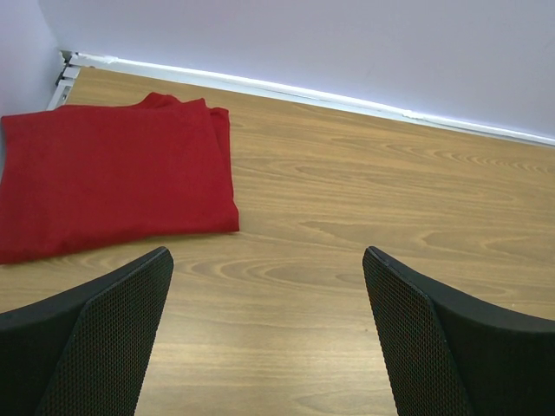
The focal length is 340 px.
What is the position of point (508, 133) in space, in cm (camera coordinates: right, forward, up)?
(45.1, 66.1, 15.4)

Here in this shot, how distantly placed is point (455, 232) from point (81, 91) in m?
0.619

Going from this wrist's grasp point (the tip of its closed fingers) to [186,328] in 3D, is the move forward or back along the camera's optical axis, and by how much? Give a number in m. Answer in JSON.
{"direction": "forward", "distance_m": 0.238}

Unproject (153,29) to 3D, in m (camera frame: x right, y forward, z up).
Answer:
(-0.195, 0.521, 0.284)

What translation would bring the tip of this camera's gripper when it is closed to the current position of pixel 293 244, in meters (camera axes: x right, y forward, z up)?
(0.025, 0.312, -0.026)

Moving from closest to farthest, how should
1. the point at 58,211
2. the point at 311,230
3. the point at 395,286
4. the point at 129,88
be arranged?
the point at 395,286
the point at 58,211
the point at 311,230
the point at 129,88

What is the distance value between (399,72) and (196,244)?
0.436 metres

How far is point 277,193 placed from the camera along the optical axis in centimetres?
49.4

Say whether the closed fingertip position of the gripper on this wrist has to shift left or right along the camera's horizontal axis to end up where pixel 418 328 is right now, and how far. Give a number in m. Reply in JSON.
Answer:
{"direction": "right", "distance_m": 0.044}

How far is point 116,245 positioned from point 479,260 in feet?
1.679

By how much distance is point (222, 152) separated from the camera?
19.53 inches

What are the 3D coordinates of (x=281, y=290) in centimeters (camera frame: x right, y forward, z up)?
(0.2, 42.9, -9.9)

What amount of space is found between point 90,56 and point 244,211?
1.253ft

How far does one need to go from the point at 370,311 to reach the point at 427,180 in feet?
0.834

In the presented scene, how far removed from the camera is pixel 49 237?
1.249ft

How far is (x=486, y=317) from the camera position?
0.072 metres

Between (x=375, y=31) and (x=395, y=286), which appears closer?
(x=395, y=286)

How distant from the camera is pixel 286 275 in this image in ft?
1.442

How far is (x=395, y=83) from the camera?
0.589 meters

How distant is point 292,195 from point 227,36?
27.2 cm

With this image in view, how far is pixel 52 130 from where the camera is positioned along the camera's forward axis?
0.445m

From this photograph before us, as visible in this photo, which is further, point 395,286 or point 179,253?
point 179,253

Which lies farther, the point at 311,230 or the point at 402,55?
the point at 402,55

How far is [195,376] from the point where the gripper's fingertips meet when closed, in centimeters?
28.3

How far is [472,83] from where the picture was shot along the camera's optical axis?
582mm

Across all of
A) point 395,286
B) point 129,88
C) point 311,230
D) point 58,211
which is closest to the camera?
point 395,286

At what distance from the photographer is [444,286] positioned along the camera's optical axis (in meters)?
0.097
